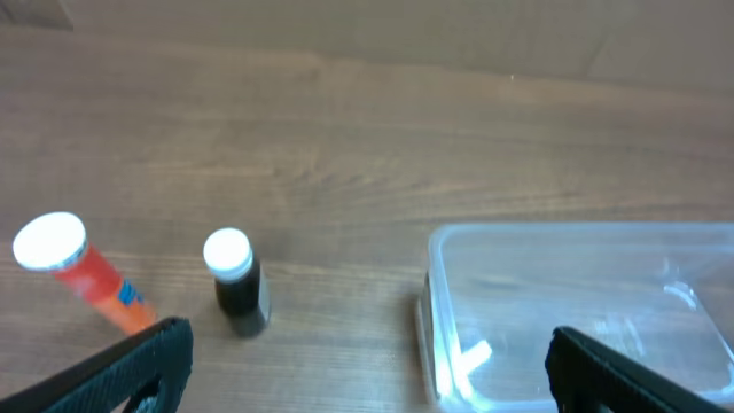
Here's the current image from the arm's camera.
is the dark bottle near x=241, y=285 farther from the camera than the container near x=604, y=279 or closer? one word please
Closer
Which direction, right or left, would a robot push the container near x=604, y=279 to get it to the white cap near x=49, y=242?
Left
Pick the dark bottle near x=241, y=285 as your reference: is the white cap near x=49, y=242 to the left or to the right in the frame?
Left
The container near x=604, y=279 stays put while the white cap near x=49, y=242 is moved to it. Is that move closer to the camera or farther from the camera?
Farther
